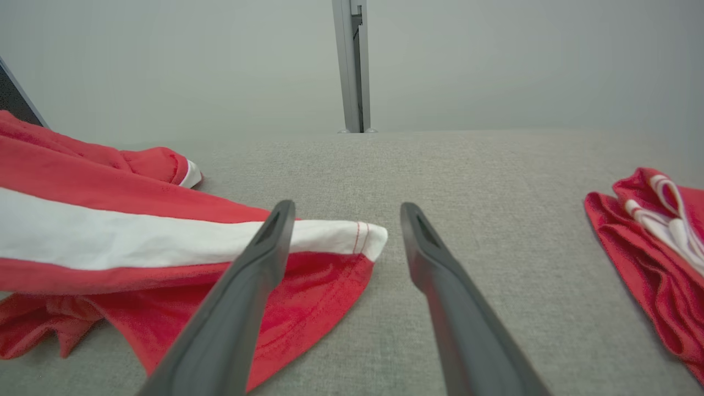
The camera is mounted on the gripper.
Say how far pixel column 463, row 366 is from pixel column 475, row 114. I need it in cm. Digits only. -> 65.0
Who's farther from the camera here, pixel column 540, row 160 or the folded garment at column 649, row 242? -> pixel column 540, row 160
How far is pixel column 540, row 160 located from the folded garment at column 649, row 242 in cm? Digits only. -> 13.6
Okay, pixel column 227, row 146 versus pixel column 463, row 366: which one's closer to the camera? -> pixel column 463, row 366
